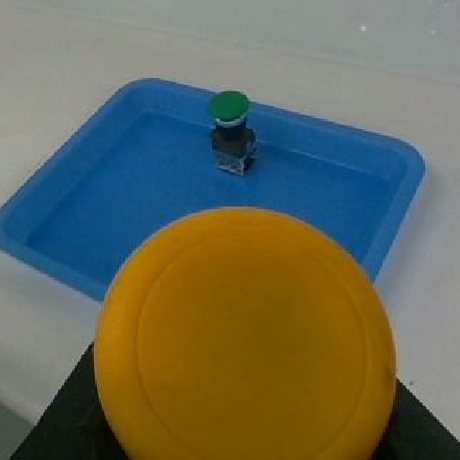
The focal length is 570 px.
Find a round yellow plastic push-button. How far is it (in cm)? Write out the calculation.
Location: (243, 345)
Edges: (95, 362), (393, 362)
Size in pixels = 393 - 95 = 298 px
True size ~ 3.8 cm
Distance from the camera = focal length * true size / size in pixels = 570 * 3.8 / 298 = 7.3 cm
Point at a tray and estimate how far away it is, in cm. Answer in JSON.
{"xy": [137, 171], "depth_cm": 57.8}
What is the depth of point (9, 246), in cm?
50.0
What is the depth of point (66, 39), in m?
0.800
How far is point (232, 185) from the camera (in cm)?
54.0
